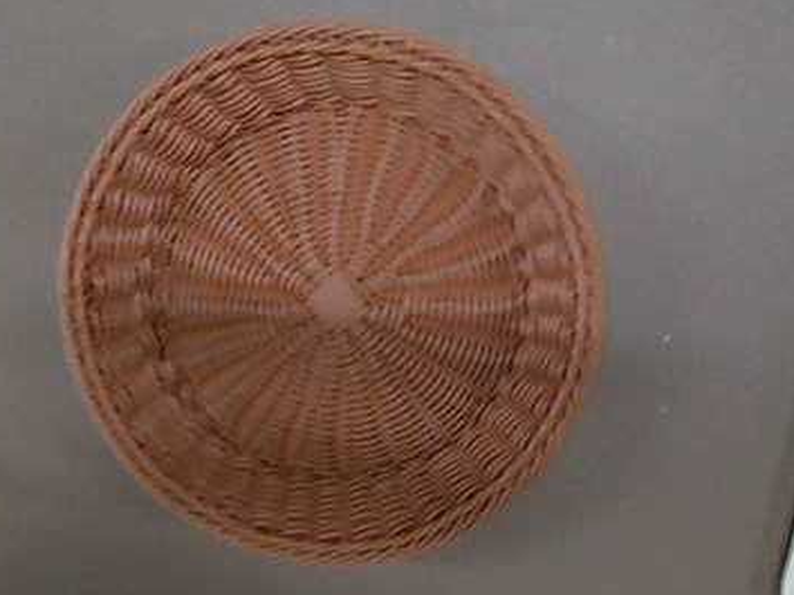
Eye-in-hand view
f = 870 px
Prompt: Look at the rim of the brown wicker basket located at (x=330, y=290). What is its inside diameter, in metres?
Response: 0.27 meters

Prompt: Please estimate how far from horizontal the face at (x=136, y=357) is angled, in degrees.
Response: 56 deg

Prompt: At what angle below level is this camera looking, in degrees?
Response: 81 deg

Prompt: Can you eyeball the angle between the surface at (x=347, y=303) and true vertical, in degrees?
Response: 89 deg

